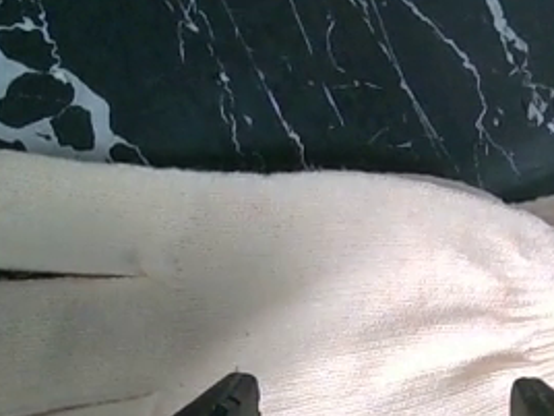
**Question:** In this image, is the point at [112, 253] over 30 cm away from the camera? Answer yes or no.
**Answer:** No

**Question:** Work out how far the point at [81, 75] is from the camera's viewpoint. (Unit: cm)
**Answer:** I'd say 20.1 cm.

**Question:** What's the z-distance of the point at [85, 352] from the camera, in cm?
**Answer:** 18.5 cm or so.

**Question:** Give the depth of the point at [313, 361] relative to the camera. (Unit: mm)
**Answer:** Somewhere near 199 mm.

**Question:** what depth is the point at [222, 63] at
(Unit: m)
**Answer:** Its depth is about 0.212 m.

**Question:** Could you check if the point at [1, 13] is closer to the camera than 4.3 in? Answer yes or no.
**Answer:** No

